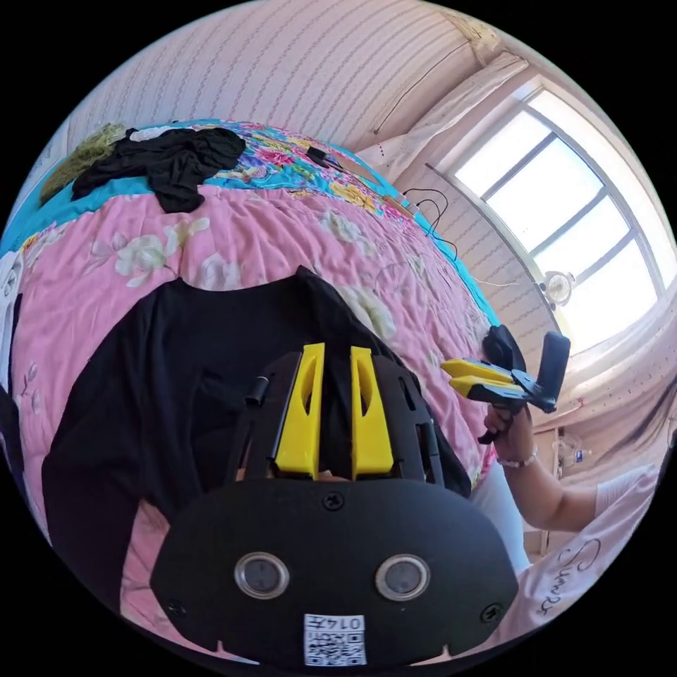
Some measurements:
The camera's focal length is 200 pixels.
[request] Looking at this photo, would you say pixel (442, 253) is nearer to the camera than pixel (477, 200)?
(1) No
(2) Yes
[reply] 2
[request] For pixel (339, 204) and pixel (218, 379), how much farther from the camera is the first?
(1) 32.1 cm
(2) 12.7 cm
(3) 8.0 cm
(4) 20.2 cm
[reply] 1
[request] Q: distance between pixel (477, 200) and pixel (412, 179)?
(1) 126.4 cm
(2) 59.8 cm
[reply] 2
[request] what's the gap in depth from pixel (493, 463) to pixel (412, 179)
(1) 94.7 cm
(2) 181.7 cm
[reply] 1
[request] how far away is pixel (444, 246) from the camera in this shot
(1) 61.1 cm
(2) 89.5 cm
(3) 41.7 cm
[reply] 2
